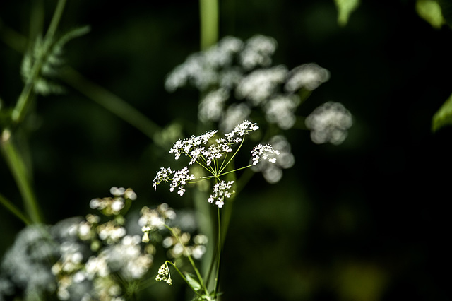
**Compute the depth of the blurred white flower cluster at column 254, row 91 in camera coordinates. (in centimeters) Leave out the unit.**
26.8

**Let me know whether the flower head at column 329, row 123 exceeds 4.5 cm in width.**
No

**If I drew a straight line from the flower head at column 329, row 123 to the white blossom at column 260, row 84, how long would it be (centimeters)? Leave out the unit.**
3.8

